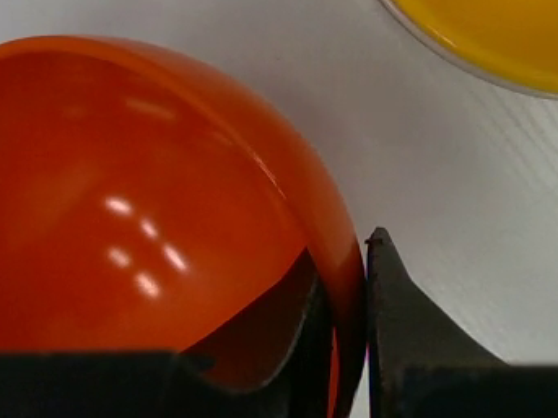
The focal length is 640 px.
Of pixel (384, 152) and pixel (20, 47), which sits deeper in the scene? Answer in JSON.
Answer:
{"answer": "pixel (384, 152)"}
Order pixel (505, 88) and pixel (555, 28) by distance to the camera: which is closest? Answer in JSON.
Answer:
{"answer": "pixel (555, 28)"}
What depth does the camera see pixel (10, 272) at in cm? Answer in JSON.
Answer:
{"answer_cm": 18.6}
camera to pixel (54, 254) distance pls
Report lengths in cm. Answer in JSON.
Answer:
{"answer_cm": 19.1}
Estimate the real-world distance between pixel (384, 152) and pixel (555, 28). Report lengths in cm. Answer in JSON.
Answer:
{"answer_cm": 8.2}
